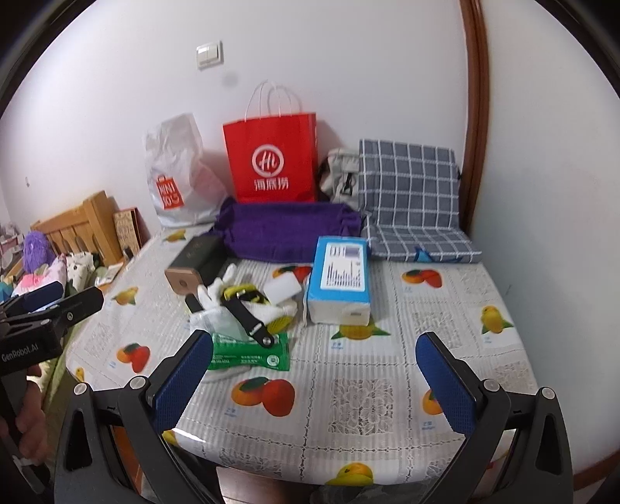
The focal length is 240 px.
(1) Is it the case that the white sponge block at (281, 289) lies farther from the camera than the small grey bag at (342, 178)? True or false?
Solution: False.
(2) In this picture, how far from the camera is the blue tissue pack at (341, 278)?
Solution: The camera is 35.4 cm from the blue tissue pack at (341, 278).
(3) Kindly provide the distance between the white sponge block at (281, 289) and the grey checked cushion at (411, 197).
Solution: Roughly 39.5 cm.
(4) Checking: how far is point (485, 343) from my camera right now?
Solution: Roughly 29.5 cm.
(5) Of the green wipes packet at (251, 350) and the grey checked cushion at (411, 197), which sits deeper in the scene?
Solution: The farther one is the grey checked cushion.
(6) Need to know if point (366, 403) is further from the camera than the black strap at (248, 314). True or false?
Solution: False.
